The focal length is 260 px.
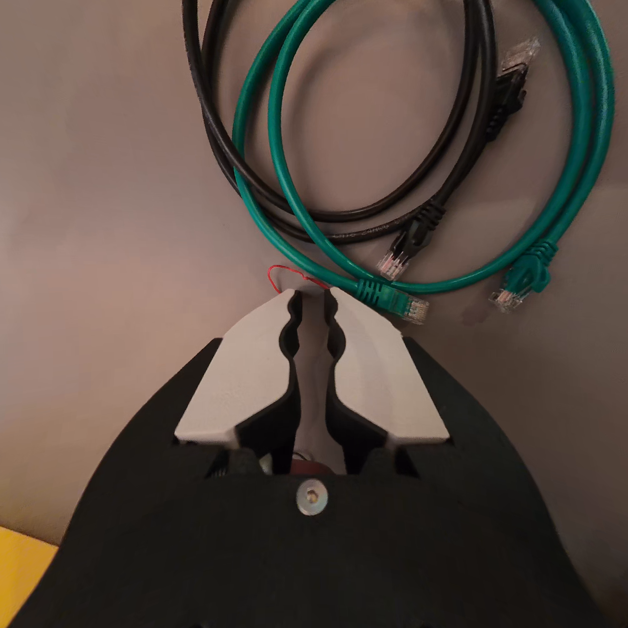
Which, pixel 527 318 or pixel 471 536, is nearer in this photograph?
pixel 471 536

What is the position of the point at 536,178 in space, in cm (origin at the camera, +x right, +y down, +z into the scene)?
(11.2, -6.8, 13.2)

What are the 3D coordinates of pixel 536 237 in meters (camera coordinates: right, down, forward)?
(0.109, -0.038, 0.130)

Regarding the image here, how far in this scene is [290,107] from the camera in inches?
5.24

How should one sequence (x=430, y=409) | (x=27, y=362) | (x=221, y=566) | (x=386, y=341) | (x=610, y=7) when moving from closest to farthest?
(x=221, y=566) < (x=430, y=409) < (x=386, y=341) < (x=610, y=7) < (x=27, y=362)

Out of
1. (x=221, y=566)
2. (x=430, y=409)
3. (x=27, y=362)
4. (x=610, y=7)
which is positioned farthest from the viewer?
(x=27, y=362)

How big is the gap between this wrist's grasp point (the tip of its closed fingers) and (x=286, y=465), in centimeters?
10.6

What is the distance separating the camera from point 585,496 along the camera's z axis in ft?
0.502

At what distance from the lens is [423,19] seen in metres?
0.125

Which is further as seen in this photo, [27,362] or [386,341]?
[27,362]

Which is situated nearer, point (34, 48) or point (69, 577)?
point (69, 577)

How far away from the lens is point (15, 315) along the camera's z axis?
0.510 ft

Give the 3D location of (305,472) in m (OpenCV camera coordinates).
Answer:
(-0.005, 0.097, 0.160)

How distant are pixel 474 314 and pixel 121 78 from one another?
0.222m

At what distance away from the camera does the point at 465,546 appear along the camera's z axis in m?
0.043

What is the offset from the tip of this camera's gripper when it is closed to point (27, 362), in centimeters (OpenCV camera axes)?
(-17.3, 4.0, 1.7)

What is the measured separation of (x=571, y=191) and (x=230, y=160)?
6.57 inches

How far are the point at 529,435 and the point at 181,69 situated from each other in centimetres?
27.1

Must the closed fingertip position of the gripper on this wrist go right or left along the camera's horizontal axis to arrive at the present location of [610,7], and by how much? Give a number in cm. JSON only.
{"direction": "right", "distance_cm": 13.5}

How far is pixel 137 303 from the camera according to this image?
0.496ft

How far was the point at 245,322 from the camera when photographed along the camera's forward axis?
101mm

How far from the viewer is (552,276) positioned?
0.138m

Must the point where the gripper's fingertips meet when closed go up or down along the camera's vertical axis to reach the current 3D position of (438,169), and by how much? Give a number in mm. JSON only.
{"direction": "up", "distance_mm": 62}

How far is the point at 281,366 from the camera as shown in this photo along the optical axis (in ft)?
0.269

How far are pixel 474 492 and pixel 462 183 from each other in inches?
5.42

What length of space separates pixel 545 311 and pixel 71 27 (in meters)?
0.284

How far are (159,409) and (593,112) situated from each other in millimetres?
215
